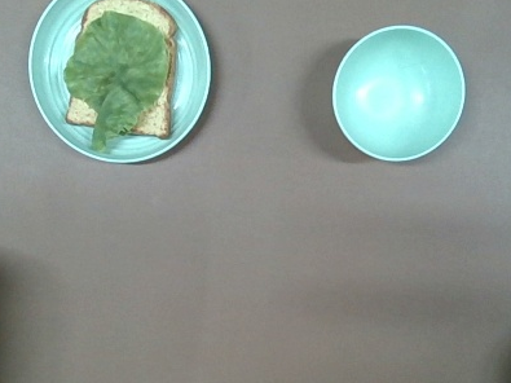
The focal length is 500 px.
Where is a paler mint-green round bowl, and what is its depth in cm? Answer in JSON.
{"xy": [397, 82], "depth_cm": 55.1}
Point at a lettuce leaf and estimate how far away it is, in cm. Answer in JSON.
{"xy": [117, 69], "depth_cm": 53.7}
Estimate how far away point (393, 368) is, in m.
0.615
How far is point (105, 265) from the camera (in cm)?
60.4
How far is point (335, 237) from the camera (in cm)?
59.1
